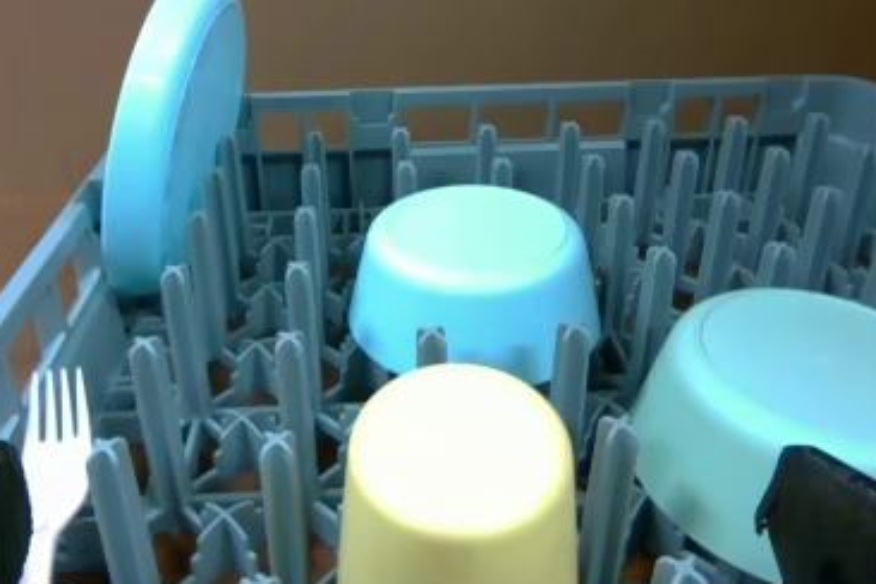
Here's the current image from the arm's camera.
Prompt: what's the side-to-side gap from the fingers to the bowl seen at (x=472, y=259)
I need it in centimeters.
Response: Right 2.9 centimeters

Prompt: How much reach is still needed along the approach axis to get level with the bowl seen at (x=472, y=259)? I need it in centimeters.
Response: 21.2 centimeters

